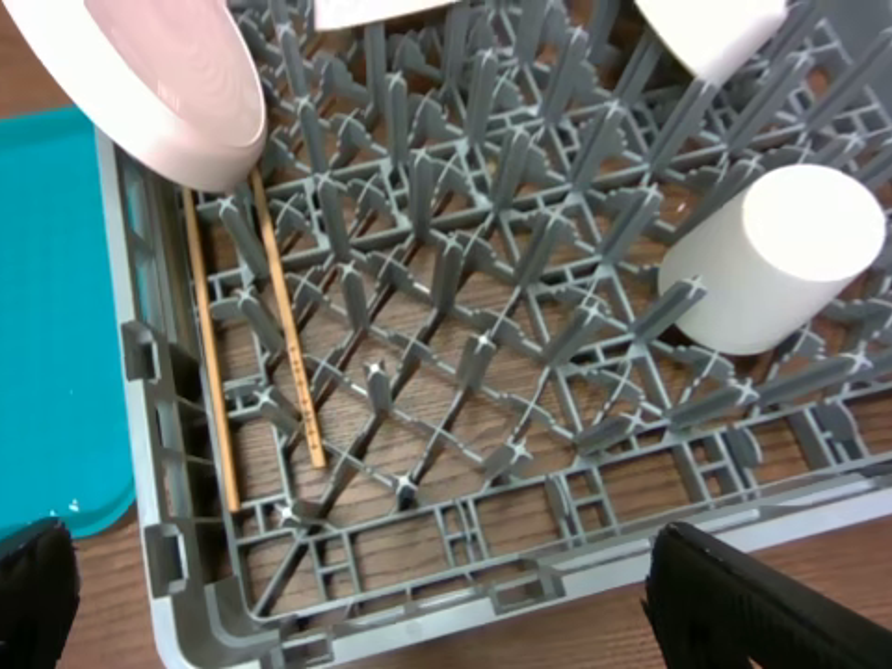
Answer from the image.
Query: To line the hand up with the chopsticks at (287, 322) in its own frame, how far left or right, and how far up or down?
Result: Left 1.8 inches, then down 2.9 inches.
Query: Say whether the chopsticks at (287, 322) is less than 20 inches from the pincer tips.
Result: Yes.
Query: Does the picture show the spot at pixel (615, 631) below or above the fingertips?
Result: Below.
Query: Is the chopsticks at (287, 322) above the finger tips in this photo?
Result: Yes.
